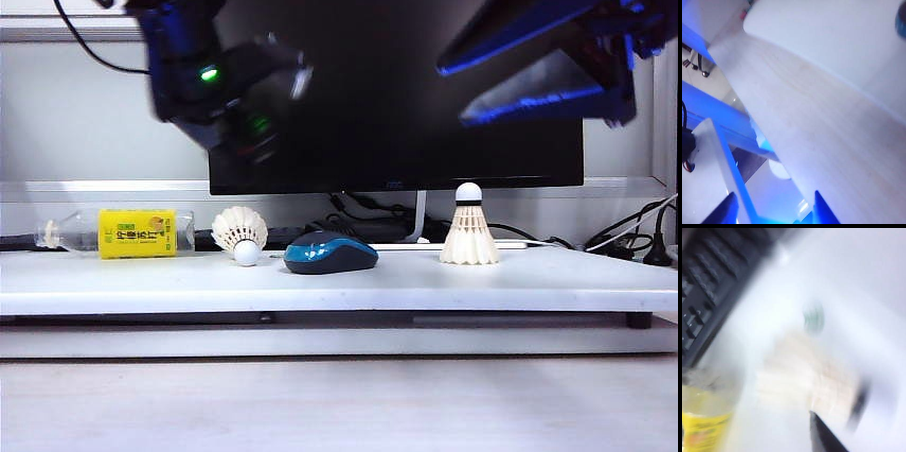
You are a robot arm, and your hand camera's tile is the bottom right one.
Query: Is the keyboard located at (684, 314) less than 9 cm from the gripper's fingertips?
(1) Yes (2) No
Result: (2) No
